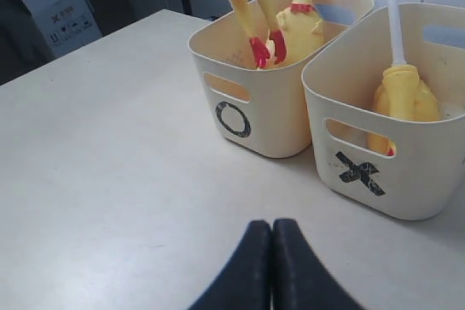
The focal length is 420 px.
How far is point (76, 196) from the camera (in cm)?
55.1
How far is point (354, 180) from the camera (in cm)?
45.3
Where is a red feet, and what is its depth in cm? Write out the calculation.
Position in the image: (276, 36)
Opposite edges: (275, 30), (281, 60)
Span in the image = sqrt((281 - 275)^2 + (60 - 30)^2) = 31 px
Real span ≈ 4.0 cm
Depth = focal length * real span / span in the image = 420 * 4.0 / 31 = 54.2 cm
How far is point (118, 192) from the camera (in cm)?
54.7
